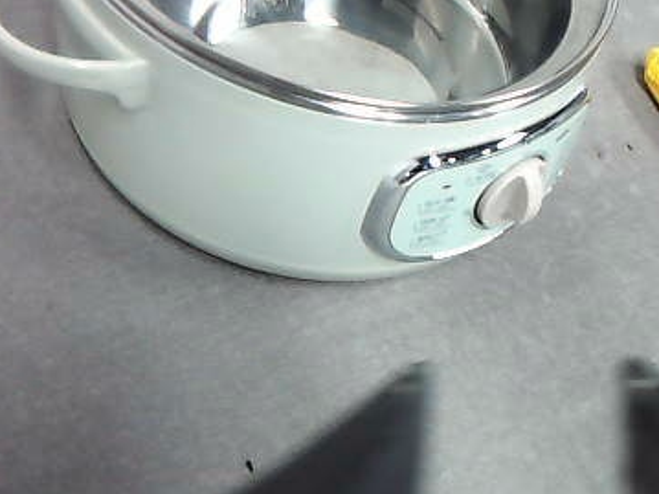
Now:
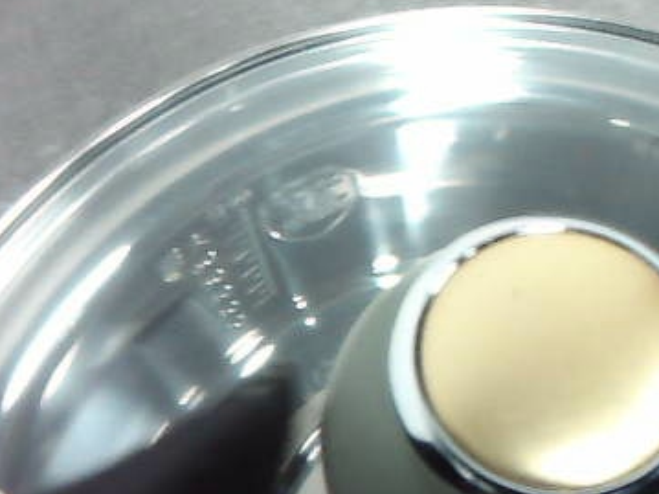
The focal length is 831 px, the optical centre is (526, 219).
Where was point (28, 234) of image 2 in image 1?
out of view
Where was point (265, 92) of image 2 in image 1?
out of view
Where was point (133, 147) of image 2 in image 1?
out of view
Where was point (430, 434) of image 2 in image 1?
out of view
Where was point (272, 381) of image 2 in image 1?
on the gripper
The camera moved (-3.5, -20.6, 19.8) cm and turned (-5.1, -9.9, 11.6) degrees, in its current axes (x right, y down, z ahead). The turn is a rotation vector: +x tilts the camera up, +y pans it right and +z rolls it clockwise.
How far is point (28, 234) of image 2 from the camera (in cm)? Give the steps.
In image 1: out of view, so can't triangulate
Estimated depth ≈ 18.2 cm
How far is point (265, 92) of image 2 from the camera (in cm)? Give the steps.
In image 1: out of view, so can't triangulate
Estimated depth ≈ 21.0 cm
